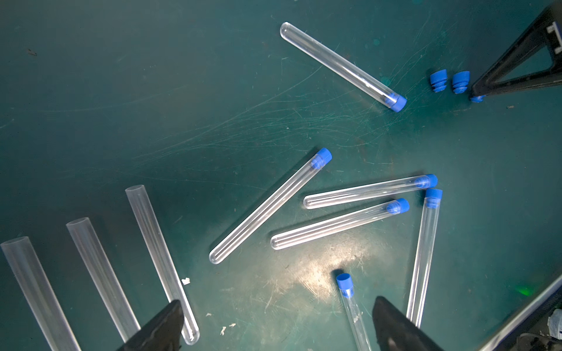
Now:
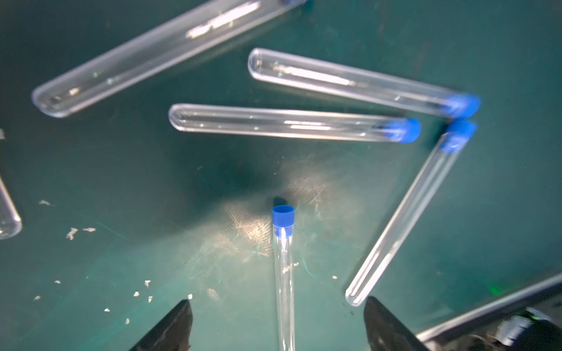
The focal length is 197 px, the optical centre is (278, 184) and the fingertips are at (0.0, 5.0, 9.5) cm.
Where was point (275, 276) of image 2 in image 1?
[351, 327]
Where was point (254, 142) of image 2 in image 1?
[315, 242]
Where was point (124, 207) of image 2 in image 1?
[250, 304]
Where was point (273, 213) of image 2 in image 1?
[338, 281]
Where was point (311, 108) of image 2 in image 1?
[341, 212]
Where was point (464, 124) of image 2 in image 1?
[434, 191]
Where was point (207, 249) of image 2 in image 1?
[301, 318]
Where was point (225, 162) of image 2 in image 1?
[301, 258]
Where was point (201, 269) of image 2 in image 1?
[300, 334]
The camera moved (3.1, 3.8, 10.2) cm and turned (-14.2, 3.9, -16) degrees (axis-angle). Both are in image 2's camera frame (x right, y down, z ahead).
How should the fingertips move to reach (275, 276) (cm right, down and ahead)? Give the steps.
Same point in image 1: (351, 327)
Lens distortion: small, but non-square pixels can throw off triangulation
Depth by eye: about 16.2 cm
Right of the camera: about -0.2 cm
Down from the camera: about 7.1 cm
From the fingertips = (right, down, depth) - fingertips = (-0.2, 7.1, 16.2) - (0.0, 5.0, 9.5) = (-0.2, 2.1, 6.7) cm
Between the fingers? no
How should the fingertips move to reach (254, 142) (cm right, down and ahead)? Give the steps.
Same point in image 1: (315, 242)
Lens distortion: small, but non-square pixels can throw off triangulation
Depth by eye: about 13.1 cm
Right of the camera: about -1.6 cm
Down from the camera: about -2.6 cm
From the fingertips = (right, down, depth) - fingertips = (-1.6, -2.6, 13.1) - (0.0, 5.0, 9.5) = (-1.6, -7.6, 3.6) cm
Between the fingers? no
